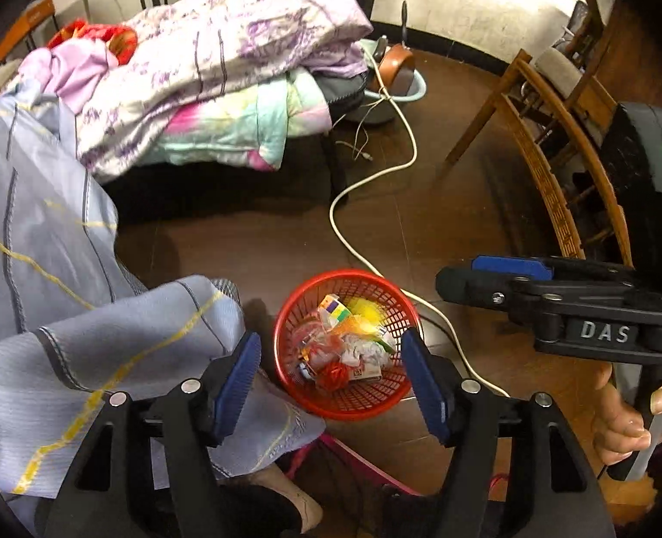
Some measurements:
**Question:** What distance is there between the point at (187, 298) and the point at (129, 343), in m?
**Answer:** 0.102 meters or so.

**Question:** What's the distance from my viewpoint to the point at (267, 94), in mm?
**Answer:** I'd say 297 millimeters.

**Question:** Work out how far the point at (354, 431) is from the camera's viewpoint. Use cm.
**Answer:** 46.4 centimeters, roughly.

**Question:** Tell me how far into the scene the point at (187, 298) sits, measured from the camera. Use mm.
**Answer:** Its depth is about 215 millimeters.

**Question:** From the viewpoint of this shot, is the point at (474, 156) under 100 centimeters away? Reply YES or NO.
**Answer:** YES.

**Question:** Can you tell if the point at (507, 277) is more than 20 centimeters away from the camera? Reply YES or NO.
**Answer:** NO.

